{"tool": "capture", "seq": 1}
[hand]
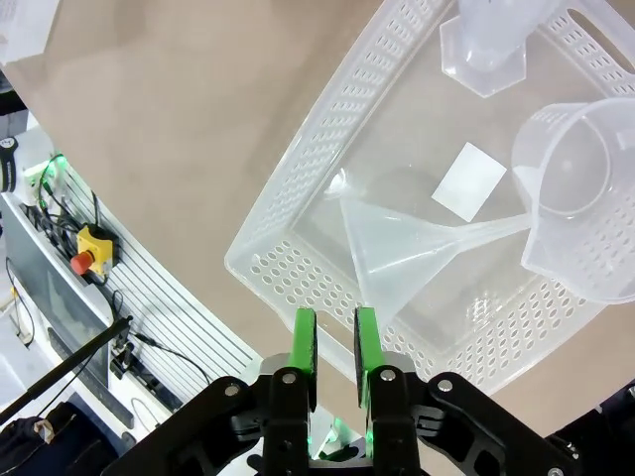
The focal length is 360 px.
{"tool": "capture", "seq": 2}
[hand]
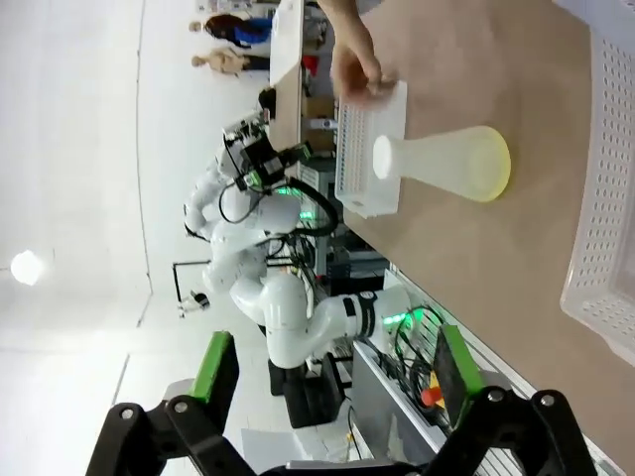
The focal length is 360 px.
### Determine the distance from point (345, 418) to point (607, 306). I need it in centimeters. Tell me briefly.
About 279.8 cm.

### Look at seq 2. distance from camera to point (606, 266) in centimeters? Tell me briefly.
Roughly 25.7 cm from the viewpoint.

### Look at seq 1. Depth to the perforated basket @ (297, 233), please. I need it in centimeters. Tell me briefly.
32.2 cm.

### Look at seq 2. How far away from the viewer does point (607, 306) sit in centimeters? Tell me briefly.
The camera is 25.1 cm from point (607, 306).

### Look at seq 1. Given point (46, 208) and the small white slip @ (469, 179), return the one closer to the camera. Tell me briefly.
the small white slip @ (469, 179)

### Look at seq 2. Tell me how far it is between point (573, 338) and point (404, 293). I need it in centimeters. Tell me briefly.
64.8 cm or so.

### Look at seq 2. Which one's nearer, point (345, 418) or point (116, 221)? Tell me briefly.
Point (345, 418) is nearer.

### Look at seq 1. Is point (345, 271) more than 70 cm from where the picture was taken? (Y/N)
N

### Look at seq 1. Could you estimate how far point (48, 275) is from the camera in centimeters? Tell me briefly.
The camera is 76.9 cm from point (48, 275).

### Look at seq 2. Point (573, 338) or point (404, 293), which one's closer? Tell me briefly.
Point (573, 338), by the look of it.

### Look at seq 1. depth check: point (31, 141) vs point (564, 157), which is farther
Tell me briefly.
Point (31, 141) lies farther out.

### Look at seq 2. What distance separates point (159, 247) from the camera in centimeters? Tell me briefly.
Depth: 490.4 cm.

